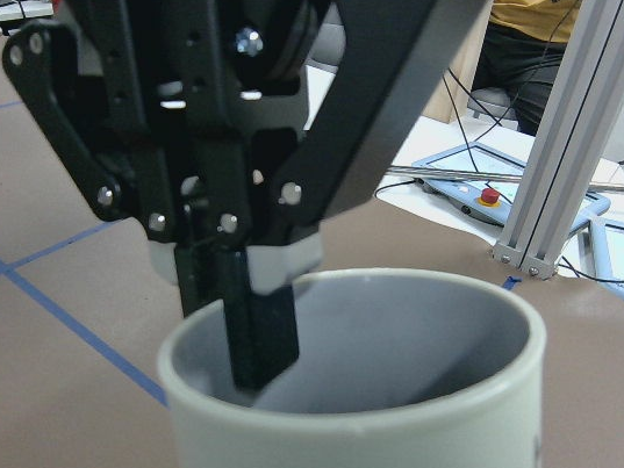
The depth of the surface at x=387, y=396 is 0.155 m.
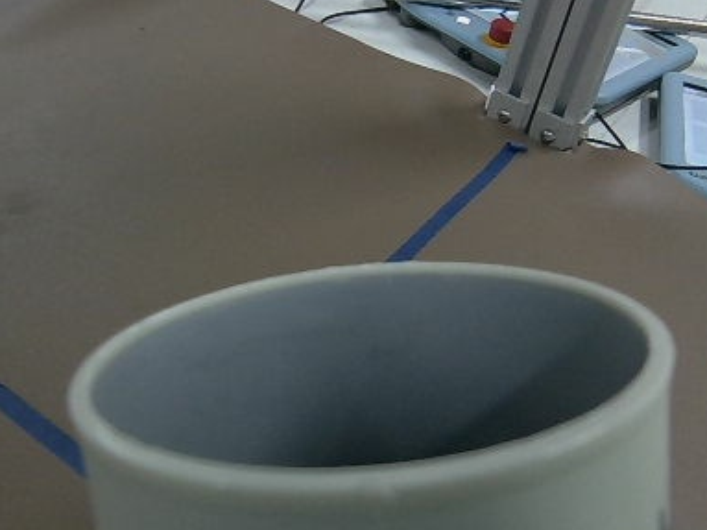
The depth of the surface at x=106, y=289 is 0.421 m.
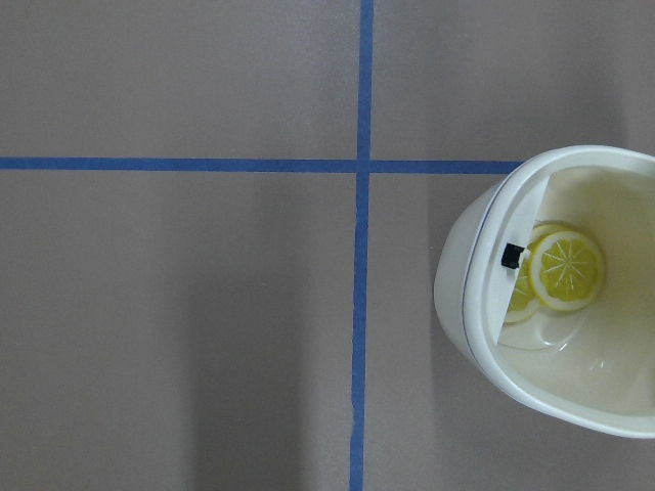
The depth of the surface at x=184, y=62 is 0.380 m.
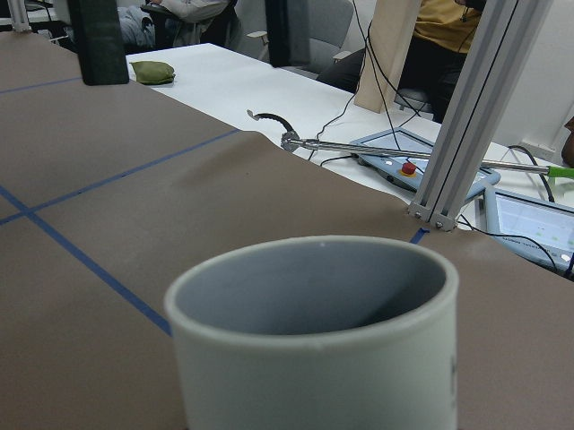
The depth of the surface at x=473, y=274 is 0.532 m.
